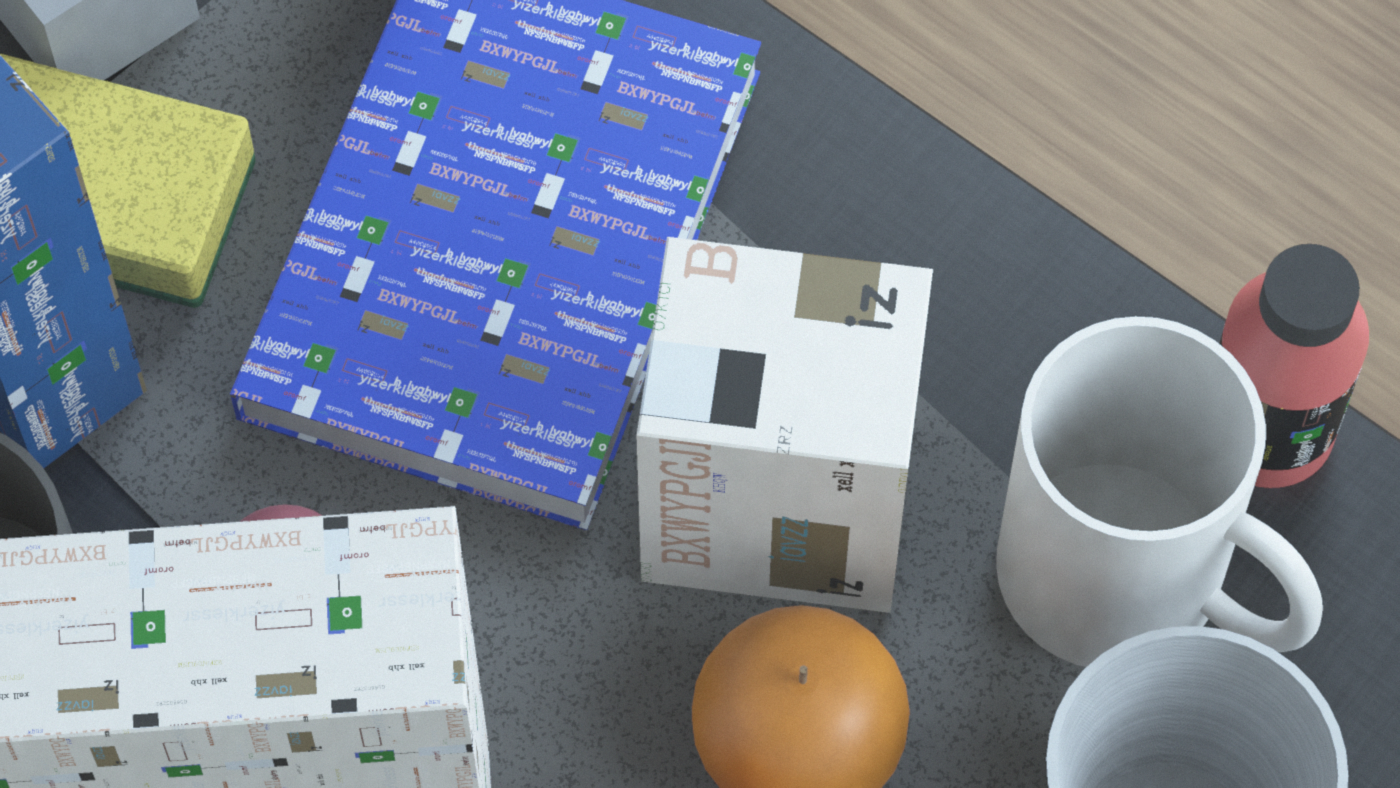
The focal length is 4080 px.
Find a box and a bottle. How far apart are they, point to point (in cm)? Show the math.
Box: pixel (779, 423), depth ≈ 124.3 cm
Bottle: pixel (1299, 355), depth ≈ 129.1 cm
Difference in the image plane ≈ 16.7 cm
Depth difference = 129.1 - 124.3 = 4.8 cm
Straight-line distance = √(difference in the image plane² + depth difference²) = √(16.7² + 4.8²) = 17.4 cm
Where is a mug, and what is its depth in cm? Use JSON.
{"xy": [1140, 466], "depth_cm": 136.5}
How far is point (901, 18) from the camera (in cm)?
217.1
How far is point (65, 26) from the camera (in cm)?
138.6
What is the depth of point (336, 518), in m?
1.143
